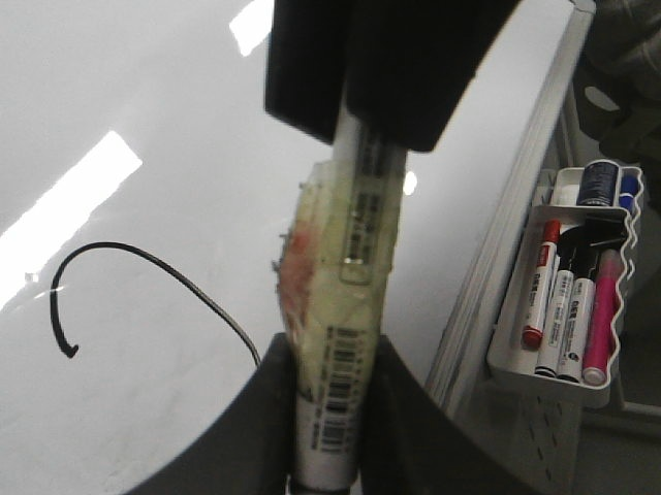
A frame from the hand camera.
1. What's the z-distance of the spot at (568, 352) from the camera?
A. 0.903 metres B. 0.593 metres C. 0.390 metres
C
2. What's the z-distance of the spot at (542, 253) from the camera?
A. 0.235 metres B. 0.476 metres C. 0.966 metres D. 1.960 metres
B
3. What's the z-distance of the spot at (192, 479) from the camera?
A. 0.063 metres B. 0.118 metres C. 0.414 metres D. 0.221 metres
A
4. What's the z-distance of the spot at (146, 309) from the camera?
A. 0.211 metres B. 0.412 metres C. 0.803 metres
A
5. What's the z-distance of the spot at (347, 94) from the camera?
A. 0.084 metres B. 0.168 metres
A
